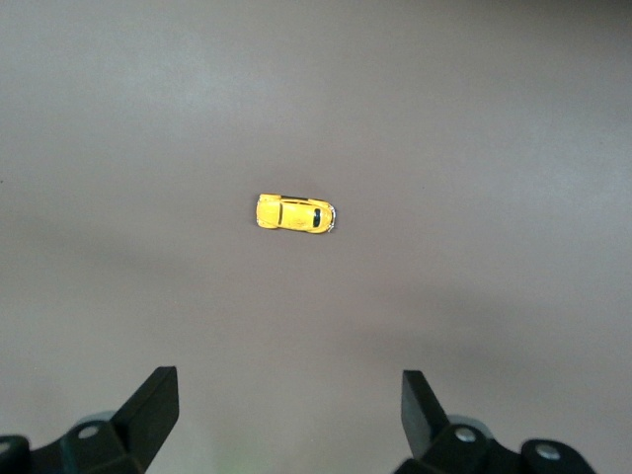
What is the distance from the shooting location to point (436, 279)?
0.560 metres

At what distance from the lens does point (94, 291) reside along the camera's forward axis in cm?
59.3

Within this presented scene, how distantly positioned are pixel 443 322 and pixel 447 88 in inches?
13.12

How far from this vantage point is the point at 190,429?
62.8 cm

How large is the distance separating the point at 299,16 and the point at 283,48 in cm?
4.6

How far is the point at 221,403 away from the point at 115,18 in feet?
1.940

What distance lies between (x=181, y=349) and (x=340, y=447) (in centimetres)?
30.2

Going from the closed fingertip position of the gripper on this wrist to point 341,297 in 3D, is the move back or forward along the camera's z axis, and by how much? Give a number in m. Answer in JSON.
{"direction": "forward", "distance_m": 0.409}

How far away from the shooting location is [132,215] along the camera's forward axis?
22.38 inches

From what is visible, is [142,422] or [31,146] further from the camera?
[31,146]

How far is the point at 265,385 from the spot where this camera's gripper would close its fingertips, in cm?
48.1

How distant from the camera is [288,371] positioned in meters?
0.599

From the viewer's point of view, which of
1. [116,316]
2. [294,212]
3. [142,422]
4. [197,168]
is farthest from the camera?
[116,316]

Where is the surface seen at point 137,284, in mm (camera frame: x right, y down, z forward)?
(-279, 72, 587)

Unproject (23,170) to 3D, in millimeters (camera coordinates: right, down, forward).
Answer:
(-441, -102, 565)

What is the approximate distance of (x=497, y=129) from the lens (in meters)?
0.518

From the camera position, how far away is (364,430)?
609 mm

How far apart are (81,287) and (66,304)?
0.040 meters

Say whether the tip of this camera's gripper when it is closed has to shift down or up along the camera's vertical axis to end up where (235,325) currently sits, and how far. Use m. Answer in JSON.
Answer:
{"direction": "down", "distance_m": 0.075}

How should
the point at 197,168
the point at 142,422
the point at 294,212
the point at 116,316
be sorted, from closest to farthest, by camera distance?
the point at 142,422, the point at 294,212, the point at 197,168, the point at 116,316

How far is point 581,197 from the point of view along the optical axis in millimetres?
527

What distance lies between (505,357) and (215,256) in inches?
18.21

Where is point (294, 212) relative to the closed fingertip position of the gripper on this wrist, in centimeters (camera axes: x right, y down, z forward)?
(-2.1, -9.4, 35.2)

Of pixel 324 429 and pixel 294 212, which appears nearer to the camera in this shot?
pixel 294 212

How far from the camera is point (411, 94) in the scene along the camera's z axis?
1.694 feet

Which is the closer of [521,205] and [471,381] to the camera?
[521,205]

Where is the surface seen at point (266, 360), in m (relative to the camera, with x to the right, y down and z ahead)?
(-0.082, 0.192, 0.598)
